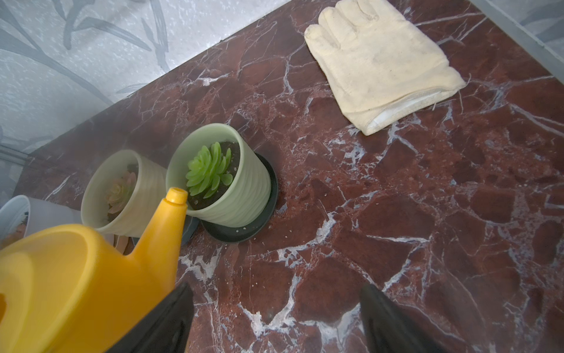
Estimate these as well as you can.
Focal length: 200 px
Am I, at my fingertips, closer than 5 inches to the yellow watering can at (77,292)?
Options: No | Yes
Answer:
Yes
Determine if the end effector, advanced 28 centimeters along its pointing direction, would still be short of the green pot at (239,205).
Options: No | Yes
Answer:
No
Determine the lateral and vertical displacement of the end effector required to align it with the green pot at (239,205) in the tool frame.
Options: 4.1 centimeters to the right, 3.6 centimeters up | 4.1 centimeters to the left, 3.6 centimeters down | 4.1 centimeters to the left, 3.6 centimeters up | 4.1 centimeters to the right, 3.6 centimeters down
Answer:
4.1 centimeters to the left, 3.6 centimeters down
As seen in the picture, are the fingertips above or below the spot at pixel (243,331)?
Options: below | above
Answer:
above
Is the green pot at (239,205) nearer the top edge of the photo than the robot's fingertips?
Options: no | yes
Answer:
yes
